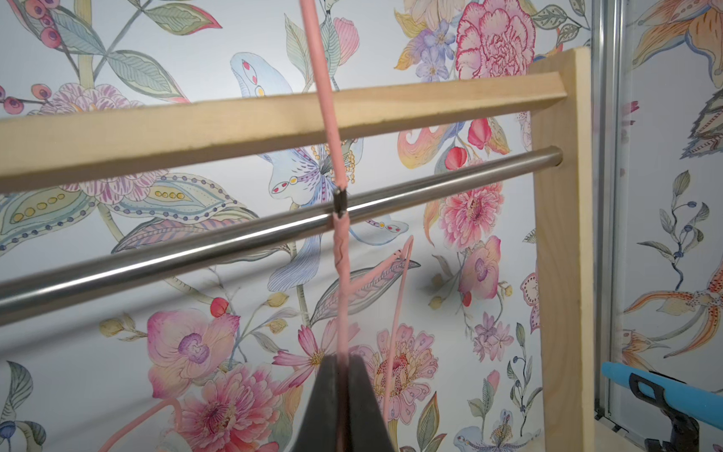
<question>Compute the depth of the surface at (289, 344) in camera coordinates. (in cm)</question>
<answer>33.0 cm.</answer>
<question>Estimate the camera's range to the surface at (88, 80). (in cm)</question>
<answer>21.6 cm.</answer>
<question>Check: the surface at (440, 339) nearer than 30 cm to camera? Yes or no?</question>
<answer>No.</answer>
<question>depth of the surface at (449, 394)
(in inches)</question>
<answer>18.4 in.</answer>
